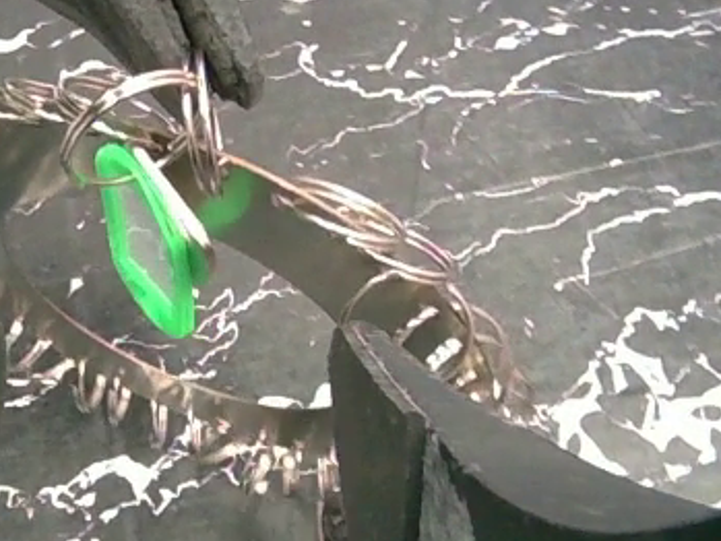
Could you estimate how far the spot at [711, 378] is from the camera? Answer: 300 millimeters
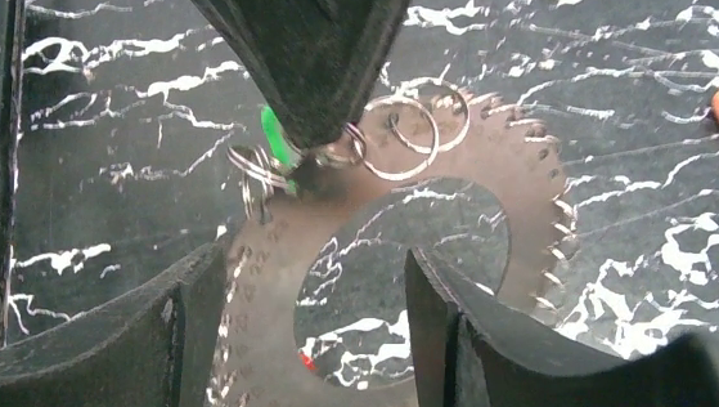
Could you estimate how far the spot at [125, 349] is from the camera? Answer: 79 millimeters
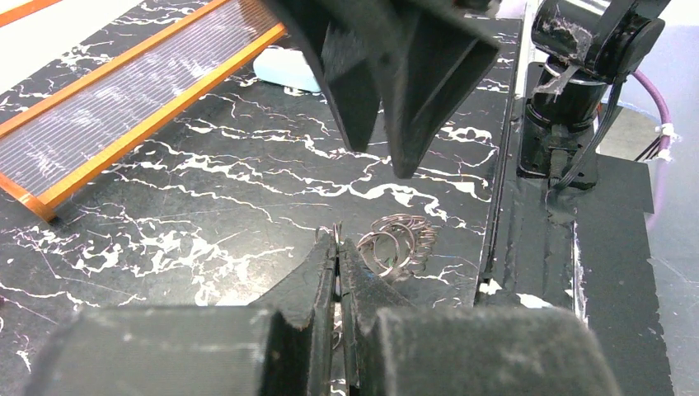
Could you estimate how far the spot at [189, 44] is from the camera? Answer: 566 millimeters
